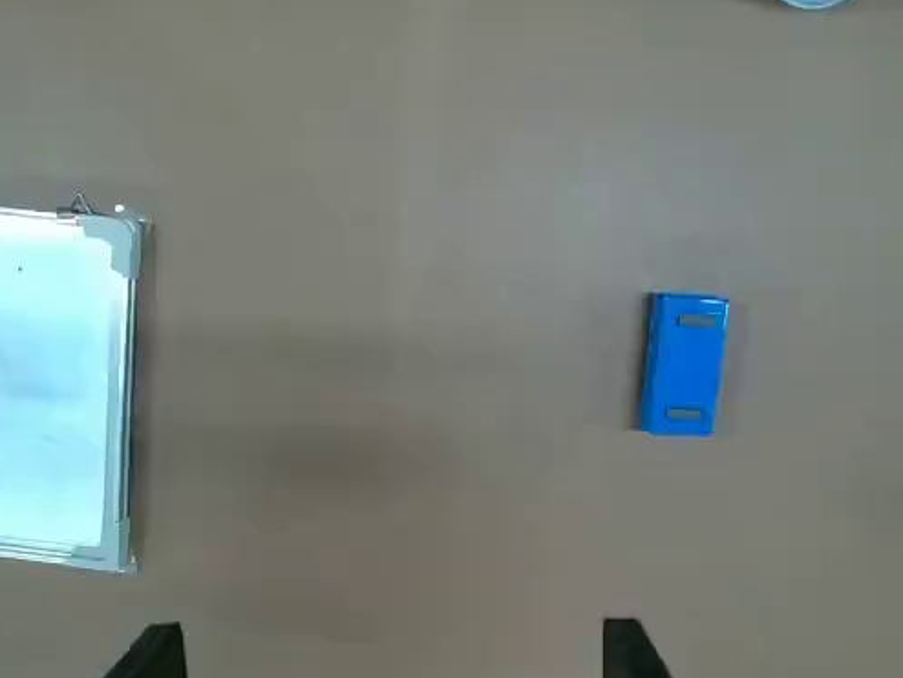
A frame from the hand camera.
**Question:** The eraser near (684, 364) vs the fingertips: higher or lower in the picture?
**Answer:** higher

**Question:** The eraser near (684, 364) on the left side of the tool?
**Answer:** no

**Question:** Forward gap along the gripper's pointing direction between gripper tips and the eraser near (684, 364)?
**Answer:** approx. 38.6 centimetres

